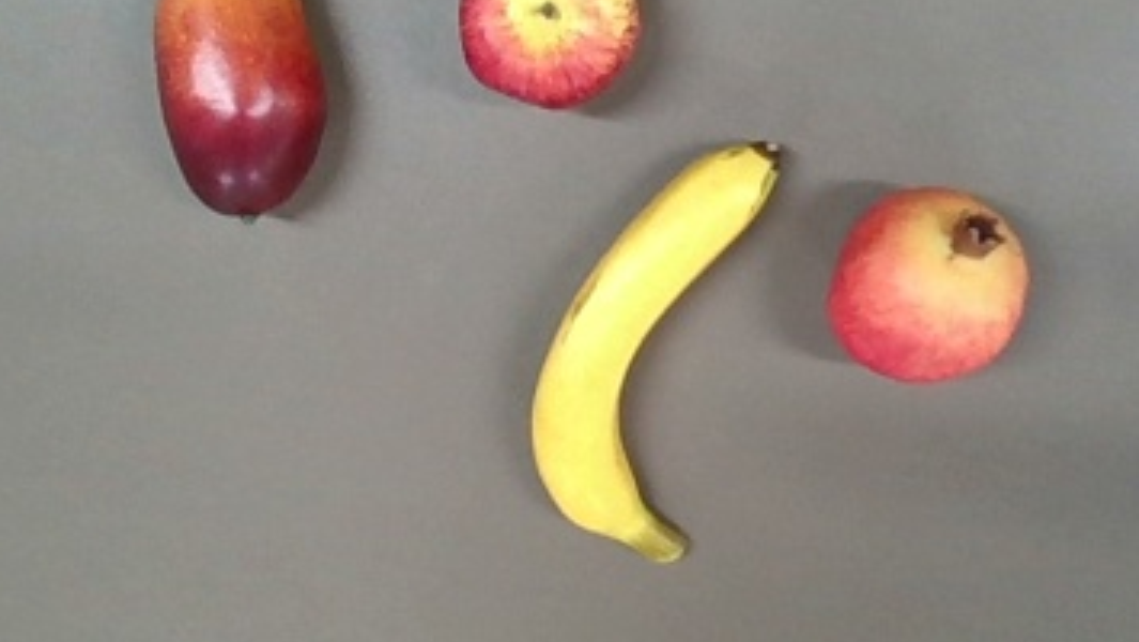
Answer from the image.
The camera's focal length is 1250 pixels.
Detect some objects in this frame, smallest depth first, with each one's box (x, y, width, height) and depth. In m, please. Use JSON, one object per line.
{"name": "red yellow apple", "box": [828, 186, 202, 196], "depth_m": 0.471}
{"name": "yellow banana", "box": [533, 141, 250, 421], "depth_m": 0.534}

